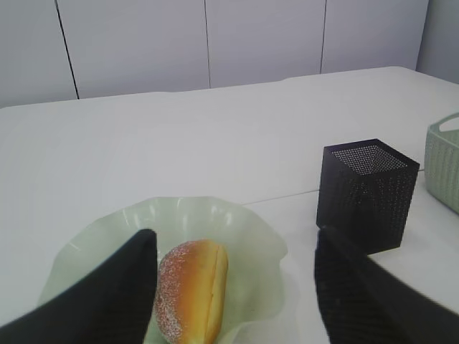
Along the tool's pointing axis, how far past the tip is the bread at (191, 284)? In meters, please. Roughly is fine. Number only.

0.14

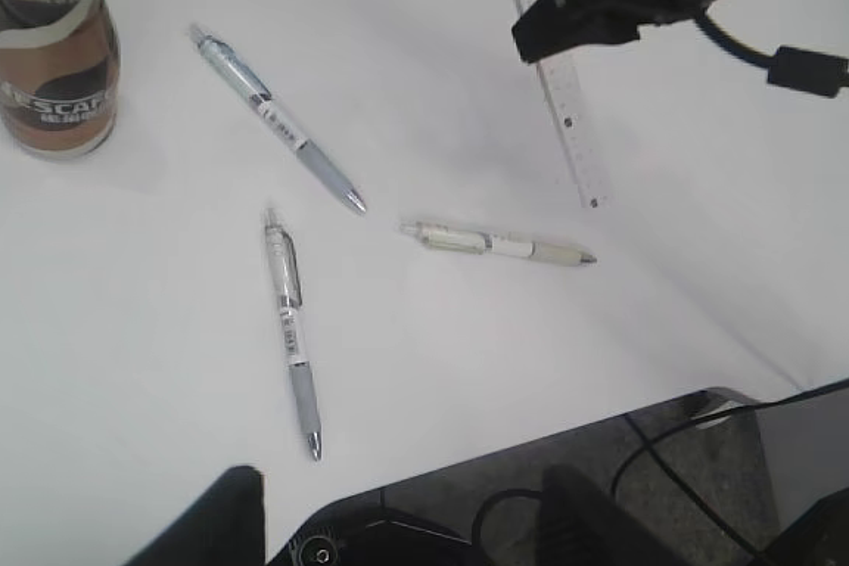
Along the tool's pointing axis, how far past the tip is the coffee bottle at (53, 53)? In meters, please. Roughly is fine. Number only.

0.23

